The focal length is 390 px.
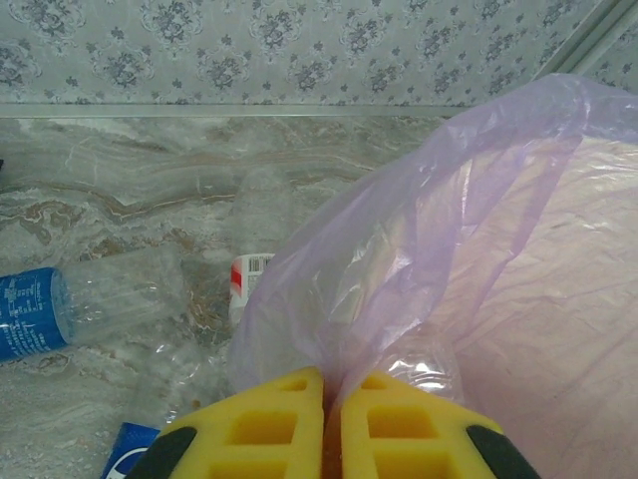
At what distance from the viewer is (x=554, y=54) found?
63.5 cm

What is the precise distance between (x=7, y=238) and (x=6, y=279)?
0.094 metres

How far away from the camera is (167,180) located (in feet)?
1.440

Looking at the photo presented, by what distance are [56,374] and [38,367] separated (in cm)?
1.5

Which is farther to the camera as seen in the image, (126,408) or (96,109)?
(96,109)

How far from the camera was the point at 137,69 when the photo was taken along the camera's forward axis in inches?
18.03

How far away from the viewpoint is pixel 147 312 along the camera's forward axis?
365mm

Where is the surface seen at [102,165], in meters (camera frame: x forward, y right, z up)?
(0.425, -0.243, 0.082)

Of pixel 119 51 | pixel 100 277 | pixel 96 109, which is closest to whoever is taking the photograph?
pixel 100 277

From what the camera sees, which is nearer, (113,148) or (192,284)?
(192,284)

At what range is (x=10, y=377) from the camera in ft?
1.028

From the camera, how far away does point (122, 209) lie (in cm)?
40.8

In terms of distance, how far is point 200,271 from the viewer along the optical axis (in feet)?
1.306

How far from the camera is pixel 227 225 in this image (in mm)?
431

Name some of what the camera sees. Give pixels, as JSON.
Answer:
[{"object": "bag", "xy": [419, 230]}]

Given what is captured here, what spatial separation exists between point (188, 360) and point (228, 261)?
0.106 m

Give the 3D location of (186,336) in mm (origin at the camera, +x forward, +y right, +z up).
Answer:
(365, -128, -90)

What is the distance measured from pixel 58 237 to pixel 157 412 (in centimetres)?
19.5
